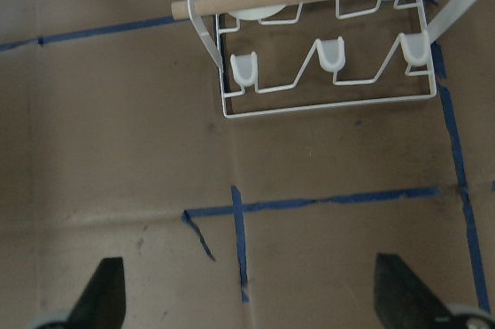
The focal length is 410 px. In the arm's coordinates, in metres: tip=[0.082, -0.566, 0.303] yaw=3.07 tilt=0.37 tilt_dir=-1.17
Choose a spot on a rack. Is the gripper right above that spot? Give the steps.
Rack: at (329, 104)
Where the gripper would land: (278, 225)
Error right in the picture ~ 0.065 m
Error up in the picture ~ 0.131 m
Picture right, in the arm's axes = (cos(yaw), sin(yaw)) = (cos(3.07), sin(3.07)) = (-0.997, 0.072)
Picture up, in the arm's axes = (-sin(yaw), cos(yaw)) = (-0.072, -0.997)
Move = error right * picture right + error up * picture up = 0.065 * (-0.997, 0.072) + 0.131 * (-0.072, -0.997) = (-0.074, -0.126) m
Goal = tip + move = (0.082, -0.566) + (-0.074, -0.126) = (0.008, -0.692) m
Length of the move = sqrt((-0.074)**2 + (-0.126)**2) = 0.146 m
Lined up (within 0.02 m)? 0.146 >= 0.02, so no
